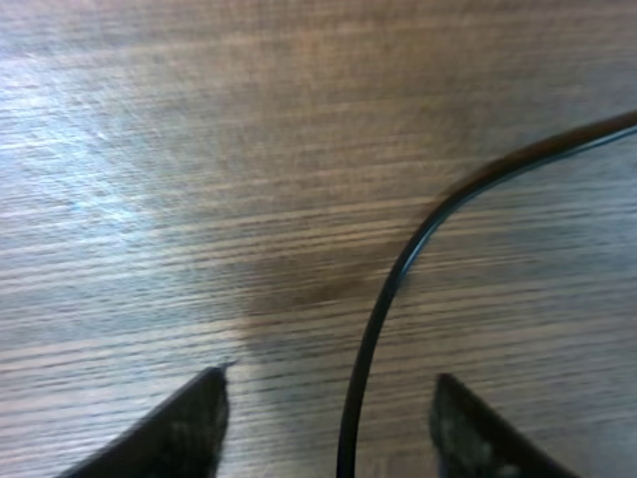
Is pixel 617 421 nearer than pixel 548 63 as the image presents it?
No

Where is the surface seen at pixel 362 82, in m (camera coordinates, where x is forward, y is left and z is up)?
(0.099, -0.010, 0.036)

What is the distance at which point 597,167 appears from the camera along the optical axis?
0.344 ft

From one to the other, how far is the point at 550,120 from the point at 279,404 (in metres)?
0.100

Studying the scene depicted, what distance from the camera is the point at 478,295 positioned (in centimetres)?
11.1

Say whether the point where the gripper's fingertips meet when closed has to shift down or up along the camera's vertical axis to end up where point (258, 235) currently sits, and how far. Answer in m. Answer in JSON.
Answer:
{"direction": "up", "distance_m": 0.035}

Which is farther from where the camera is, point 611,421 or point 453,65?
point 611,421

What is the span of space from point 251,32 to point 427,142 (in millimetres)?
47

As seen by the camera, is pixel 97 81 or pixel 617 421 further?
pixel 617 421

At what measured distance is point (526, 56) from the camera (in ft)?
0.323

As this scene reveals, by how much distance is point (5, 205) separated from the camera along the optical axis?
10.2 cm

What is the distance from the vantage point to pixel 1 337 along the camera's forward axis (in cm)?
10.9

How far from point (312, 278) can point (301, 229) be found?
0.013 meters

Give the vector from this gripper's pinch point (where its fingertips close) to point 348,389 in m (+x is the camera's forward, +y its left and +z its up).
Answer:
(0.021, -0.005, -0.007)

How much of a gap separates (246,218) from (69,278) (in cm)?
4.6

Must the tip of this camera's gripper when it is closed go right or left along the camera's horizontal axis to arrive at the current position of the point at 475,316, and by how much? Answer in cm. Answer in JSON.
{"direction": "right", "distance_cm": 3.9}

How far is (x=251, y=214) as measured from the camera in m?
0.105

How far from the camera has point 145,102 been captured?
0.322 feet

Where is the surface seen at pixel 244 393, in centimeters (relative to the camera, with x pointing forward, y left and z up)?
(11.5, 1.9, -4.1)

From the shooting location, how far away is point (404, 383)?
0.116 metres

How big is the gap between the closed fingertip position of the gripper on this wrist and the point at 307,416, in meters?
0.027

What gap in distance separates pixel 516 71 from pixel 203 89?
0.239 feet

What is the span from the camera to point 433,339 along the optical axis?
0.114 m

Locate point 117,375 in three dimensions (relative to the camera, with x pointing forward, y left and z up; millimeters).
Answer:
(113, 52, -35)

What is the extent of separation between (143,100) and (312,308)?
63 millimetres
